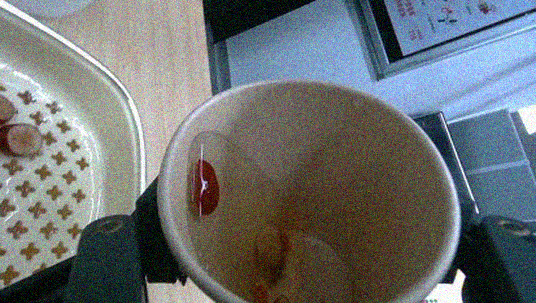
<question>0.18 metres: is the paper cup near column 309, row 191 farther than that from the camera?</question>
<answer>No</answer>
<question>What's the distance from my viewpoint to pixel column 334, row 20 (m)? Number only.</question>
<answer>1.539</answer>
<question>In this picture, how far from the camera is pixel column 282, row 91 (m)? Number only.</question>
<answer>0.096</answer>
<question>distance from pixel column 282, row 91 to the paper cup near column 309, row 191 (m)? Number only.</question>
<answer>0.050</answer>
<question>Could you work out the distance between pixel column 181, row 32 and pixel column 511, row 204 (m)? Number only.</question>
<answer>2.051</answer>
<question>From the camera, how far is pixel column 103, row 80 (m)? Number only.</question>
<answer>0.157</answer>
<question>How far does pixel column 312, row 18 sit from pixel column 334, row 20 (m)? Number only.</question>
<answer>0.131</answer>
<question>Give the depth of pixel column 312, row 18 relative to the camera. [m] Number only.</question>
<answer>1.595</answer>
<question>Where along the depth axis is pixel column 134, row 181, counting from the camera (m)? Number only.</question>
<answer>0.159</answer>
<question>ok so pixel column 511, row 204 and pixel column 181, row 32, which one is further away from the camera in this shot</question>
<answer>pixel column 511, row 204</answer>
